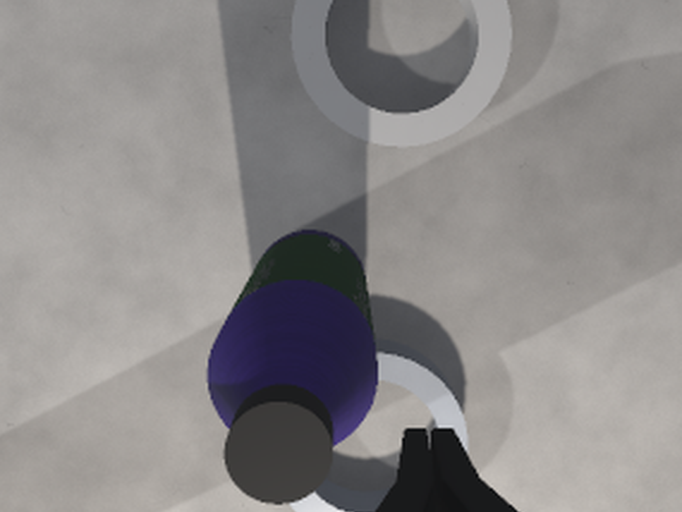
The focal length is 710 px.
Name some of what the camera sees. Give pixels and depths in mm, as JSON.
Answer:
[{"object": "bottle", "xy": [295, 357], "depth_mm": 228}]

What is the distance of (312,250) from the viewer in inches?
13.04

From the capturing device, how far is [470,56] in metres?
0.361

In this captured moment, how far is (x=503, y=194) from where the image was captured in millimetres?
382

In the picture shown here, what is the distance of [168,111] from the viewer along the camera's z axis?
0.374 meters

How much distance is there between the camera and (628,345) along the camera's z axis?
0.399m

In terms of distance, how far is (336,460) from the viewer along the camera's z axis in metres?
0.413

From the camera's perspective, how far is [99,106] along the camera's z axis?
374 millimetres

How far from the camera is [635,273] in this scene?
391 mm
